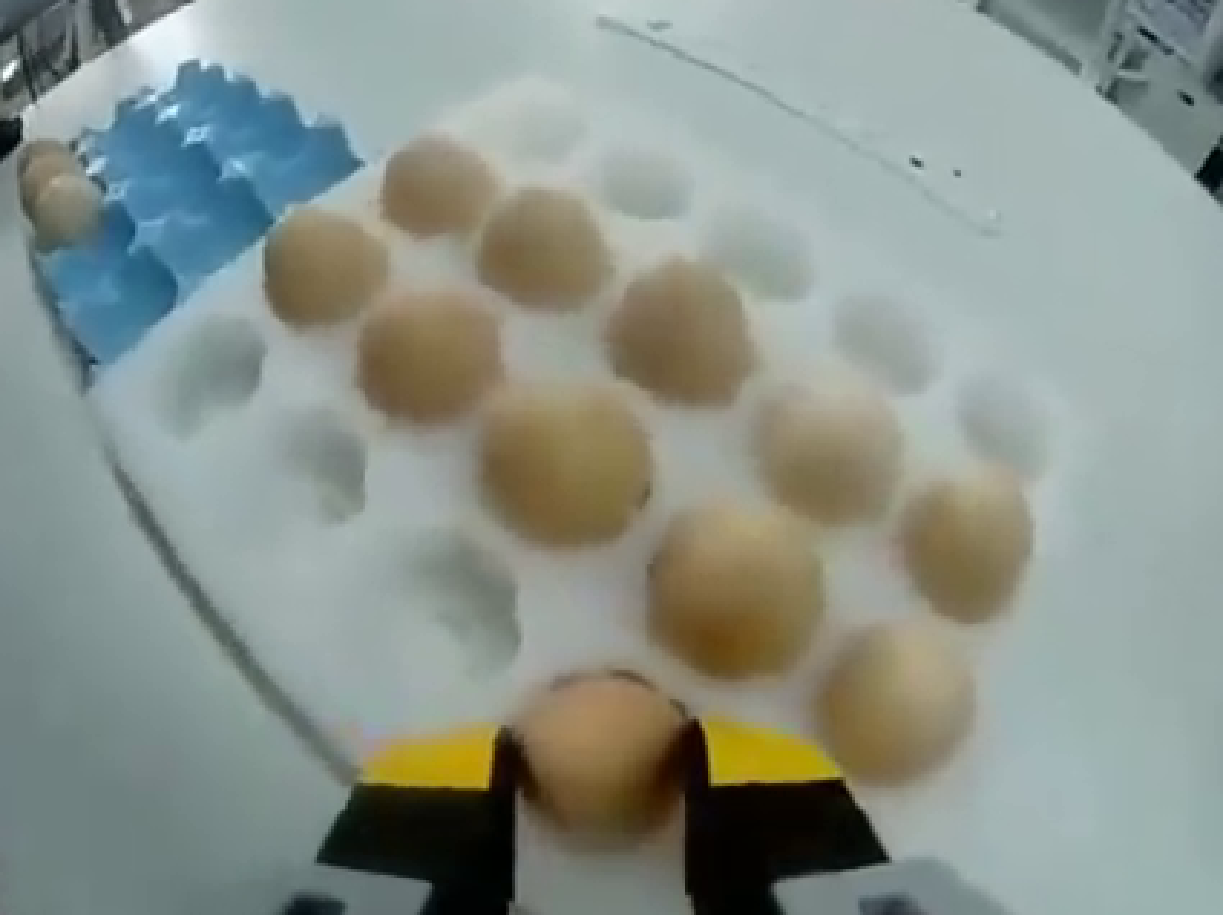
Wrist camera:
closer to camera: the blue egg tray seen at 199,162 or the brown egg seen at 738,574?
The brown egg is nearer.

the brown egg seen at 738,574 broader than 0.02 meters
yes

